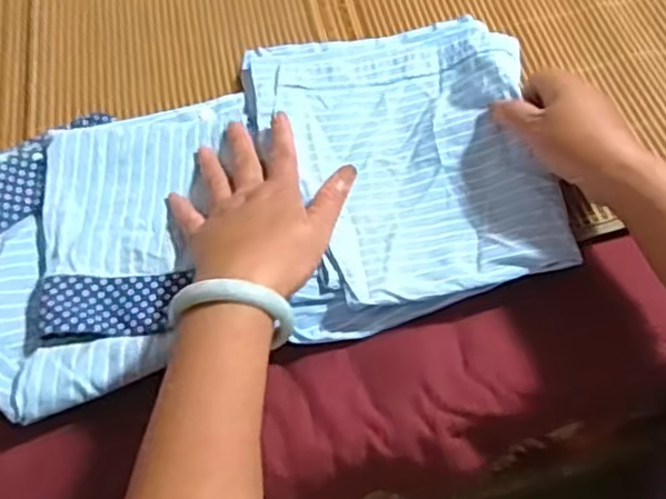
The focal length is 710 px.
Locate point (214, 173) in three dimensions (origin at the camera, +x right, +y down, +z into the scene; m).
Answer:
(-0.089, -0.060, 0.546)

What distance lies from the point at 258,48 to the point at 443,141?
201mm

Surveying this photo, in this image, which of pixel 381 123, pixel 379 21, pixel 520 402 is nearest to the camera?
pixel 520 402

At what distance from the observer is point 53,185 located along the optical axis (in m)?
0.552

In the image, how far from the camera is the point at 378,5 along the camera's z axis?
25.20 inches

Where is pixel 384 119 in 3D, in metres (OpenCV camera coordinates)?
(0.043, -0.107, 0.563)

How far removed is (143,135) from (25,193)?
0.096 meters

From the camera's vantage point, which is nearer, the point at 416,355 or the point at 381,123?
the point at 416,355

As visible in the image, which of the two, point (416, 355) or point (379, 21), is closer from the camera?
point (416, 355)

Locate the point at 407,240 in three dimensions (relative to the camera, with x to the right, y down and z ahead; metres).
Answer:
(0.055, -0.008, 0.504)

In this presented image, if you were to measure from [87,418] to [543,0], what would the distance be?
20.28 inches

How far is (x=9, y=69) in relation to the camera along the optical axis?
64.2 cm

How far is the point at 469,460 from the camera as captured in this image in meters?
0.494

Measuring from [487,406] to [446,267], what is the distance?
96 millimetres

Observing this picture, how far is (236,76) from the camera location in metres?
0.616

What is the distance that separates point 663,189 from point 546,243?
0.090 metres

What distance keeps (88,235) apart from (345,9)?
30.4 cm

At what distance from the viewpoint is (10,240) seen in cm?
53.9

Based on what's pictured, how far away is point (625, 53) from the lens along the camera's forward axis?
1.960ft

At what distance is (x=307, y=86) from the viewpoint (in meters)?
0.586

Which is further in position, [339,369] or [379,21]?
[379,21]

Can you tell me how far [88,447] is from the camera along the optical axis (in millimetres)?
487

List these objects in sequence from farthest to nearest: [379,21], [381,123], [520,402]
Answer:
[379,21], [381,123], [520,402]
